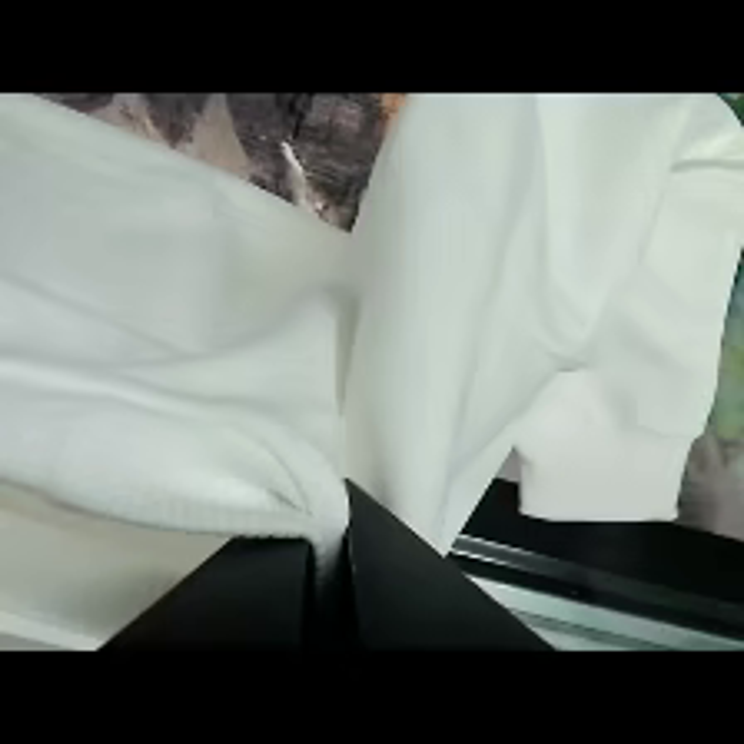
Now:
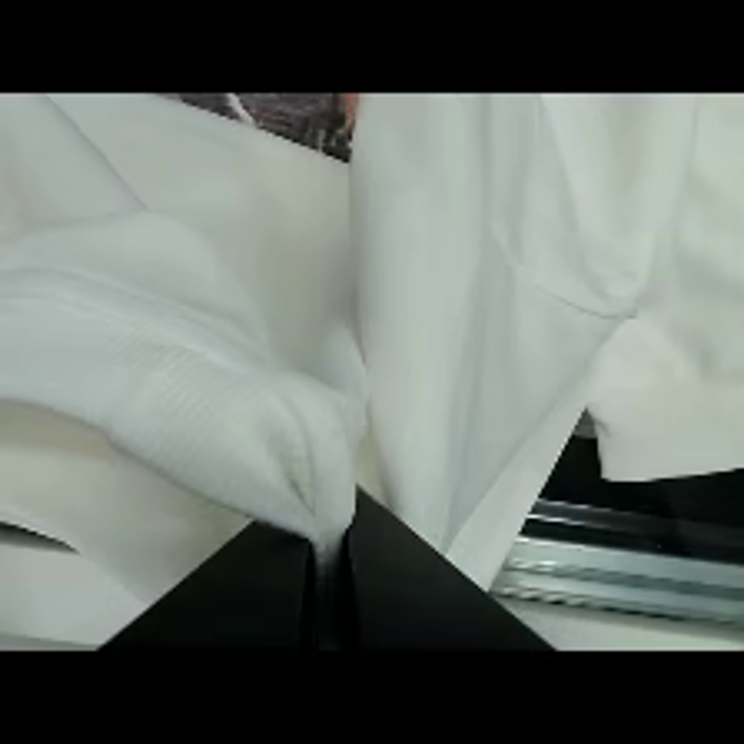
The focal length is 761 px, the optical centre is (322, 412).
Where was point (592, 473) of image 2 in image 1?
[512, 513]
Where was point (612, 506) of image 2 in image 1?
[529, 548]
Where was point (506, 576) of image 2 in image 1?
hidden
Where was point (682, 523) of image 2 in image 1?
[590, 571]
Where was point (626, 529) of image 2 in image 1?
[539, 572]
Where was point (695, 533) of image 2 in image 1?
[601, 582]
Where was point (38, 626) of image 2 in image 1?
out of view
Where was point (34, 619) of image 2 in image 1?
out of view
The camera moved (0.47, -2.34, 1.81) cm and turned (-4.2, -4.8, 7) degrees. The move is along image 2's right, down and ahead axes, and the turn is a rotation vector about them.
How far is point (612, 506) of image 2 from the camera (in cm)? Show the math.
Same point in image 1: (529, 548)
Lens distortion: small
Corrected for the turn = (529, 548) rotated by (4.2, 4.8, -7) degrees = (609, 464)
Shift in y = 464 − 506 = -42 px
Pixels from centre = 464 − 412 = 52 px
Depth = (focal length × move down − pixels from centre × move ahead) / shift = (761 × (-2.34) − 52 × 1.81) / (-42) = (-1780.74 − 94.12) / (-42) = -1874.86 / (-42) = 44.6 cm
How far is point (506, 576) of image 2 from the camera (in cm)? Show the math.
Same point in image 1: hidden, so can't triangulate
Estimated depth ≈ 46.4 cm
